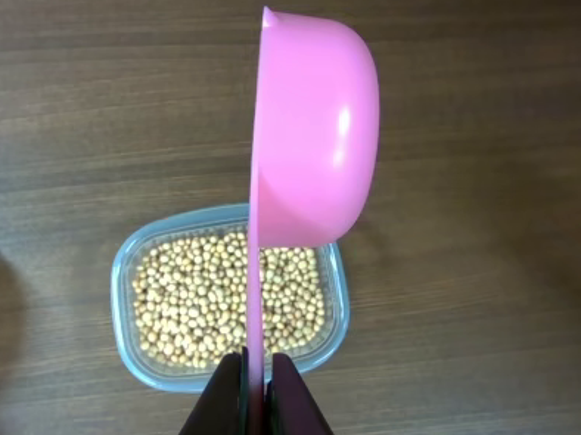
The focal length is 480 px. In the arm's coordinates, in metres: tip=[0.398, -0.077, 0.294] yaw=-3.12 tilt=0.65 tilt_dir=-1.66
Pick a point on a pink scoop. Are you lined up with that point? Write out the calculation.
Pink scoop: pixel (314, 129)
Spot straight below the gripper: (229, 327)
Offset right in the picture ≈ 0.013 m
Offset up in the picture ≈ 0.054 m
Picture right, in the arm's axes = (cos(yaw), sin(yaw)) = (cos(-3.12), sin(-3.12)) = (-1.000, -0.022)
Picture up, in the arm's axes = (-sin(yaw), cos(yaw)) = (0.022, -1.000)
Move = offset right × picture right + offset up × picture up = 0.013 × (-1.000, -0.022) + 0.054 × (0.022, -1.000) = (-0.012, -0.054) m
Target = tip + move = (0.398, -0.077) + (-0.012, -0.054) = (0.386, -0.131) m
Length of the move = √((-0.012)² + (-0.054)²) = 0.055 m
Lined up (within 0.02 m)? 0.055 ≥ 0.02, so no
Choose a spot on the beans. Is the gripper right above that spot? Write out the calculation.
Beans: pixel (224, 298)
Spot straight below the gripper: (229, 327)
Offset right in the picture ≈ -0.004 m
Offset up in the picture ≈ 0.021 m
Picture right, in the arm's axes = (cos(yaw), sin(yaw)) = (cos(-3.12), sin(-3.12)) = (-1.000, -0.022)
Picture up, in the arm's axes = (-sin(yaw), cos(yaw)) = (0.022, -1.000)
Move = offset right × picture right + offset up × picture up = -0.004 × (-1.000, -0.022) + 0.021 × (0.022, -1.000) = (0.004, -0.021) m
Target = tip + move = (0.398, -0.077) + (0.004, -0.021) = (0.402, -0.098) m
Length of the move = √(0.004² + (-0.021)²) = 0.021 m
Lined up (within 0.02 m)? 0.021 ≥ 0.02, so no
